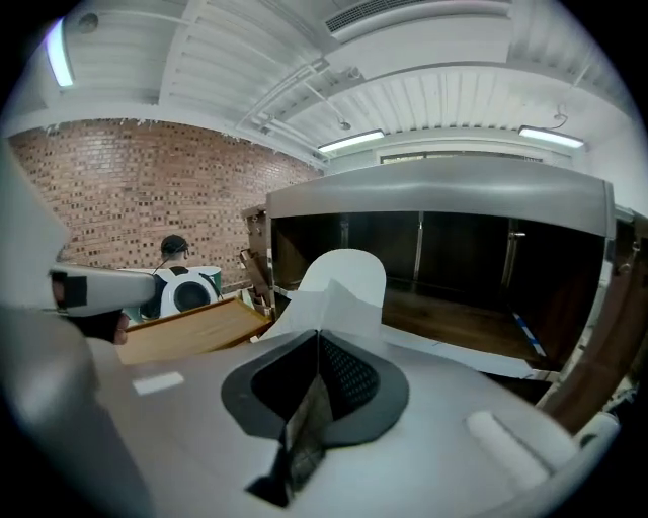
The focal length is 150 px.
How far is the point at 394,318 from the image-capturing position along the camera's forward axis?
12.53 inches

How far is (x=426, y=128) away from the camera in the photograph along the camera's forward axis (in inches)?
80.73

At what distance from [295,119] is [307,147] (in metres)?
1.009

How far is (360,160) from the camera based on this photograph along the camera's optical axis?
3084mm

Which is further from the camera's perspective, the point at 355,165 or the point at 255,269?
the point at 355,165

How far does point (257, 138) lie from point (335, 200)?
9.152ft

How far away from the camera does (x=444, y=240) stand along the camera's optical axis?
0.491 m

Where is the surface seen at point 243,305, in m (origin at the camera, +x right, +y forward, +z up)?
(-0.325, 0.591, -0.213)

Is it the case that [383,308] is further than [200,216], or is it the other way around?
[200,216]

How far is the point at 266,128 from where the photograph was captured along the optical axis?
82.55 inches

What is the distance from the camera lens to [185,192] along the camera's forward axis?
4.946 feet

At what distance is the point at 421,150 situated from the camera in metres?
2.445

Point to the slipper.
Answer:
(334, 294)

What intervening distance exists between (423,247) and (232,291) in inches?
100.06

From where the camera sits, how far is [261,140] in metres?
2.147

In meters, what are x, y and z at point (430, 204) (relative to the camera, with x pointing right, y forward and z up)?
(0.151, 0.177, 0.069)

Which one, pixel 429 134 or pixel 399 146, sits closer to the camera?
pixel 429 134

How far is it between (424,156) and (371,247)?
129.43 inches
